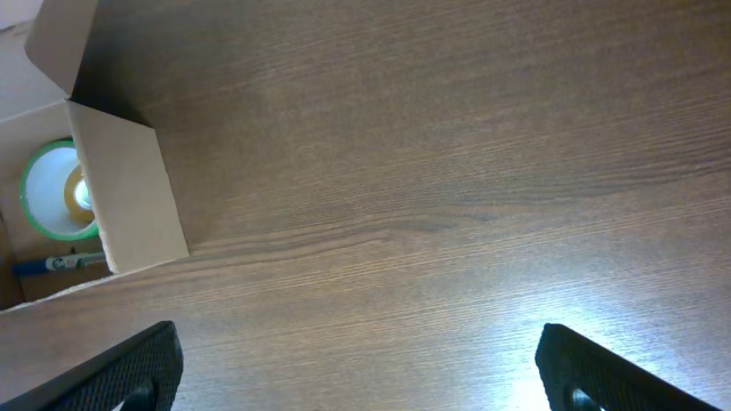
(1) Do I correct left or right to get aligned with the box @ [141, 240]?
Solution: My answer: left.
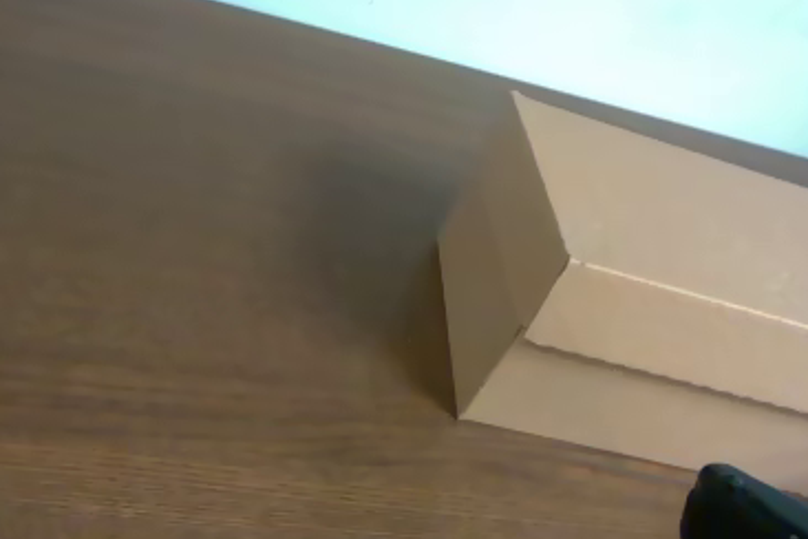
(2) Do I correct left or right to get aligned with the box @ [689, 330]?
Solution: My answer: right.
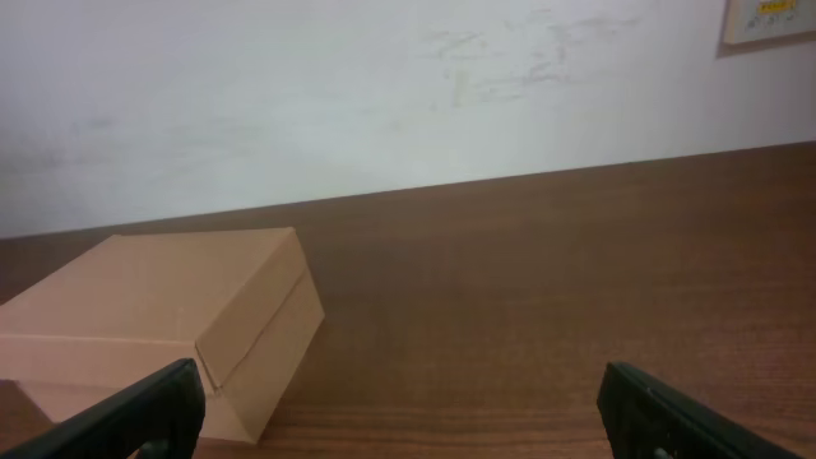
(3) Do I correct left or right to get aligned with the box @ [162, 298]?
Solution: My answer: left.
